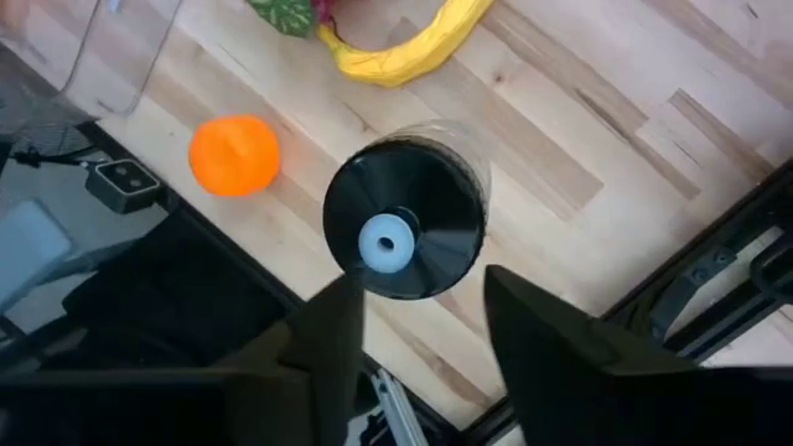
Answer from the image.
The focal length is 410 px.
* **the banana at <387, 67> left/right of gripper:** left
* **fingers-to-banana at <387, 67> vertical offset, gripper frame:** 5.6 centimetres up
* **the banana at <387, 67> depth along approach from fingertips:** 23.9 centimetres
